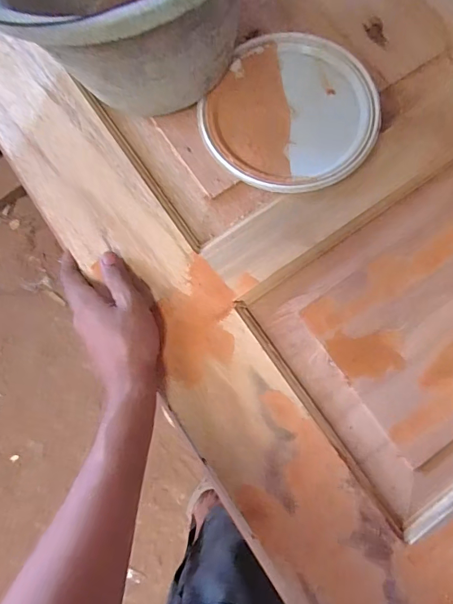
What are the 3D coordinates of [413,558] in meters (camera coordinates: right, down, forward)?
(0.152, 0.209, 0.347)

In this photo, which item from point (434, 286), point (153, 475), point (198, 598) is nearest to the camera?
point (434, 286)

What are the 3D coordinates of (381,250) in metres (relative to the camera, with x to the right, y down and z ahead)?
(0.149, -0.049, 0.408)

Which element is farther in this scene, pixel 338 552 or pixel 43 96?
pixel 43 96

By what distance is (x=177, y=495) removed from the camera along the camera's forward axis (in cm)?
127.3

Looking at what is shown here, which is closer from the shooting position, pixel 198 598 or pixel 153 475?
pixel 198 598

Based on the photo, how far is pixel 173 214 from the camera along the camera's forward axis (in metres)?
0.413

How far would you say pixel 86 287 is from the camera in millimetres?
378

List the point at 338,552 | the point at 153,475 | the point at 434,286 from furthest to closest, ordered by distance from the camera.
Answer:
the point at 153,475 → the point at 434,286 → the point at 338,552

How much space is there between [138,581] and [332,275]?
46.82 inches

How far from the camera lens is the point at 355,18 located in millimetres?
465

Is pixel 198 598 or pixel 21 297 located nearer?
pixel 198 598

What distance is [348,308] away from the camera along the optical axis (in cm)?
39.7

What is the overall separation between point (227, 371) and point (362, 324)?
0.432 ft

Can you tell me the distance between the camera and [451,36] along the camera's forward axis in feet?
1.501

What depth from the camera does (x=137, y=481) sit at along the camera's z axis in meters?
0.323

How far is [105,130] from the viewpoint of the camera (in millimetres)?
432

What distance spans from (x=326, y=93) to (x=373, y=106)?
0.164 ft

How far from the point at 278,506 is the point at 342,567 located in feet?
0.217

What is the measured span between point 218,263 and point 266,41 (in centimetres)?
24.7

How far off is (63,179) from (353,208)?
11.18 inches

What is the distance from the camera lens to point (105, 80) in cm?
35.8

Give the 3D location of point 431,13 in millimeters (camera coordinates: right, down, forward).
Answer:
(224, -315, 465)
